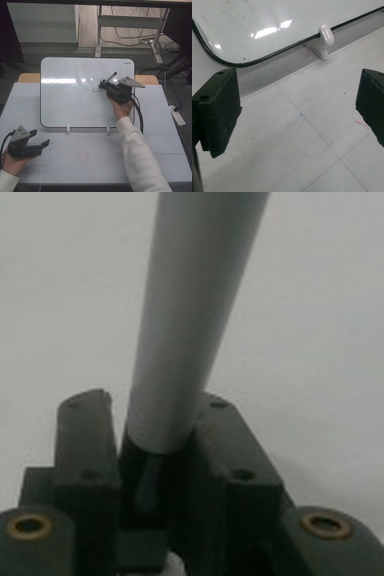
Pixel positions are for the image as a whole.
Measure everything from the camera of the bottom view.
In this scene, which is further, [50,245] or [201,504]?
[50,245]

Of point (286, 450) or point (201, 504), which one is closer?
point (201, 504)

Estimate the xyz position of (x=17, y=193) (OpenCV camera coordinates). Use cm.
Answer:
(-6.7, -7.4, 21.2)

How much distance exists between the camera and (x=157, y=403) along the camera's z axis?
8.4 cm

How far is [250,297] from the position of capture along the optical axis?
0.466 ft

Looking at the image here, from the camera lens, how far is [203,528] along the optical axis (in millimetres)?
82

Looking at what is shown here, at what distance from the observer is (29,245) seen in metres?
0.192

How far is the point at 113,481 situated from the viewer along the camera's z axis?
0.077m

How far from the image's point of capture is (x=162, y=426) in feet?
0.287

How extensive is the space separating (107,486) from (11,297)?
0.126m

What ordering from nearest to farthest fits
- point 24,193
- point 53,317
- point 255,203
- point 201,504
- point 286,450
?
point 255,203
point 201,504
point 286,450
point 53,317
point 24,193

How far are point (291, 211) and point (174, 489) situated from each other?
0.282 ft

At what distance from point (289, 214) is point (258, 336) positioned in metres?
0.035

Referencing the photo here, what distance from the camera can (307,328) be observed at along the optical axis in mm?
132

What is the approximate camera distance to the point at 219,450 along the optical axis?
0.085 metres

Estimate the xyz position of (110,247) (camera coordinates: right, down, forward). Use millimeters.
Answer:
(-25, -41, 172)

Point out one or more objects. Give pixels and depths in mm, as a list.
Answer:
- marker [201, 263]: 64 mm

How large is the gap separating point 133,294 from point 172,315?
0.297ft
